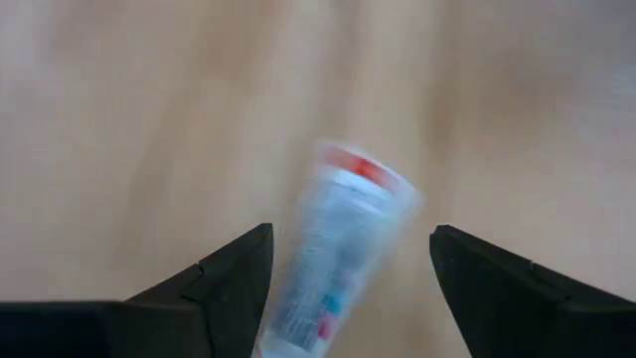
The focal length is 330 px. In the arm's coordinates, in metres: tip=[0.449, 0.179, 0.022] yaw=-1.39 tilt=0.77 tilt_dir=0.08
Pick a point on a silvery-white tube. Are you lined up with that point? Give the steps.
Silvery-white tube: pixel (336, 253)
Where the gripper would land if it went straight down: (346, 243)
Offset right in the image ≈ -0.004 m
Offset up in the image ≈ -0.003 m
Image right, in the arm's axes = (cos(yaw), sin(yaw)) = (cos(-1.39), sin(-1.39)) = (0.180, -0.984)
Image up, in the arm's axes = (-sin(yaw), cos(yaw)) = (0.984, 0.180)
Move = offset right × image right + offset up × image up = -0.004 × (0.180, -0.984) + (-0.003) × (0.984, 0.180) = (-0.004, 0.003) m
Goal = tip + move = (0.449, 0.179) + (-0.004, 0.003) = (0.445, 0.182) m
Length of the move = √((-0.004)² + 0.003²) = 0.005 m
Lined up (within 0.02 m)? 0.005 < 0.02, so yes
